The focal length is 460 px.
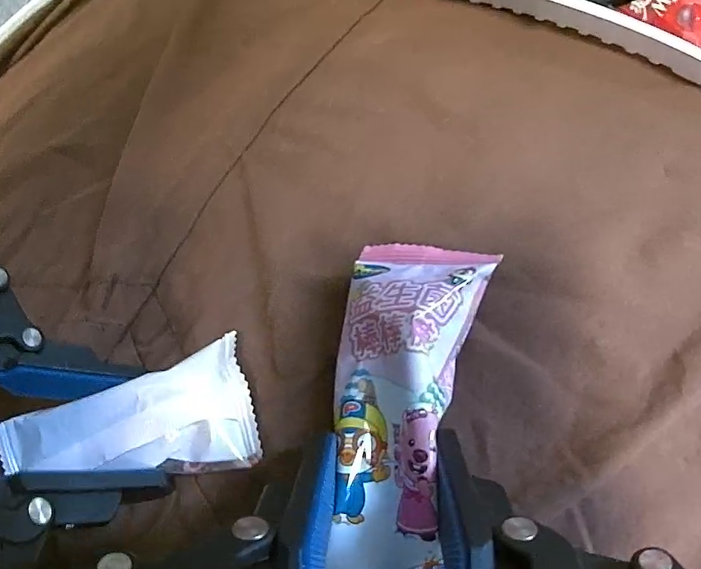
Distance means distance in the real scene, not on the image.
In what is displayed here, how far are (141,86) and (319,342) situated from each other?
229 mm

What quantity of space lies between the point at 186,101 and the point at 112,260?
109 millimetres

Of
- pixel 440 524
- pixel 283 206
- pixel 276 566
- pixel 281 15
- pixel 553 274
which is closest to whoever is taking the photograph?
pixel 276 566

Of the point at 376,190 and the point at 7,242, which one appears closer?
the point at 376,190

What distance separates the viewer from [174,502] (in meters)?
0.143

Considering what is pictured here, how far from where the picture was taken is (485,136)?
0.621ft

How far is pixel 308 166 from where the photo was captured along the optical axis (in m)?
0.199

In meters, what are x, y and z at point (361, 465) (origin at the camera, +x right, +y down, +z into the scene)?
(0.002, 0.045, 0.107)

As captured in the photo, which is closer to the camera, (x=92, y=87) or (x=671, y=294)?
(x=671, y=294)

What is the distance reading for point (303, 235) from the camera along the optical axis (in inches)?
7.13

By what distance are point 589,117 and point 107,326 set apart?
242 mm

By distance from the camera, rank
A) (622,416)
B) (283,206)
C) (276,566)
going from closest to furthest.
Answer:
1. (276,566)
2. (622,416)
3. (283,206)

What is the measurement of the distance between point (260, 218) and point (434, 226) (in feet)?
0.239

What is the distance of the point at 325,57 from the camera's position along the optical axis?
24.1cm

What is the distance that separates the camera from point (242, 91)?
239 mm

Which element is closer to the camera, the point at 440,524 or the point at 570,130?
the point at 440,524

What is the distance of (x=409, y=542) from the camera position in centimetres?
9.4

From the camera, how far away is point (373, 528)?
9.8 centimetres

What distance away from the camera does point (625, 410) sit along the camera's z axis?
0.122 m

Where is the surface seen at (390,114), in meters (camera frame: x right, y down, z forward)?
(0.018, -0.081, 0.206)

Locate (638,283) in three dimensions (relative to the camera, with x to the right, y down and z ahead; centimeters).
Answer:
(10.4, -0.2, 14.3)

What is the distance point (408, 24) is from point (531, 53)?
0.077 meters

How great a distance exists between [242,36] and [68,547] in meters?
0.305
